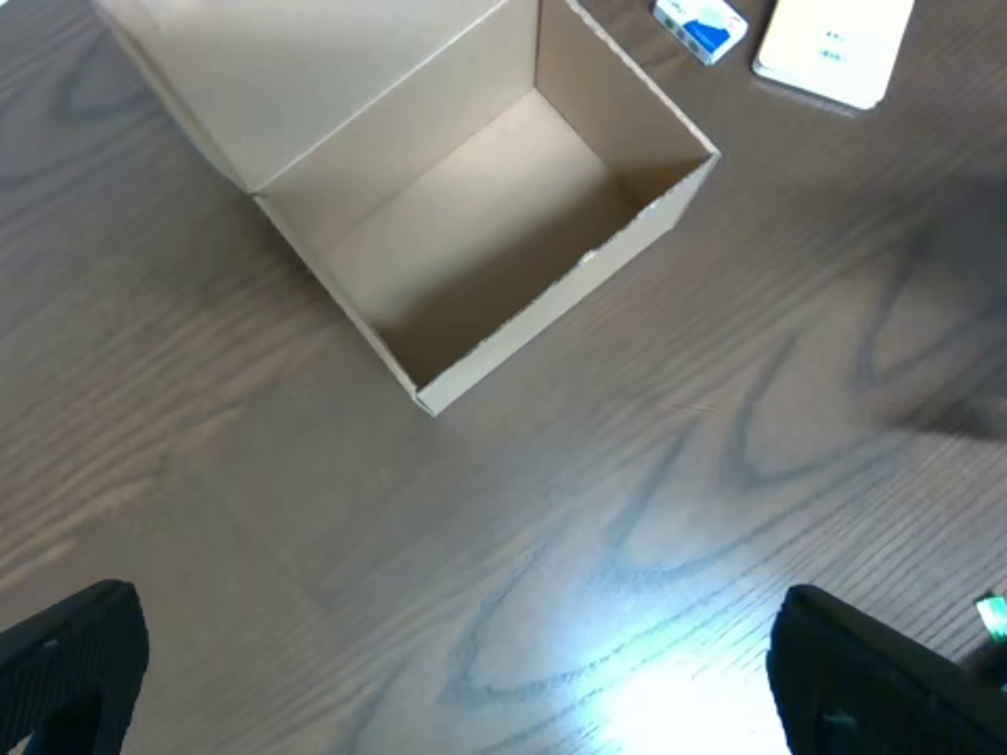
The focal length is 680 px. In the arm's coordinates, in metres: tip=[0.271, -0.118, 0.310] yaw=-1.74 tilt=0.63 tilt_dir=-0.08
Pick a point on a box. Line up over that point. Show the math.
Box: pixel (450, 137)
Going straight down, the gripper lands at: (483, 526)
Gap right in the image ≈ -0.021 m
Gap up in the image ≈ 0.238 m
Image right, in the arm's axes = (cos(yaw), sin(yaw)) = (cos(-1.74), sin(-1.74)) = (-0.168, -0.986)
Image up, in the arm's axes = (-sin(yaw), cos(yaw)) = (0.986, -0.168)
Move = gap right * image right + gap up * image up = -0.021 * (-0.168, -0.986) + 0.238 * (0.986, -0.168) = (0.238, -0.019) m
Goal = tip + move = (0.271, -0.118) + (0.238, -0.019) = (0.509, -0.137) m
Length of the move = sqrt(0.238^2 + (-0.019)^2) = 0.239 m
Lined up before the move (within 0.02 m)? 0.239 >= 0.02, so no
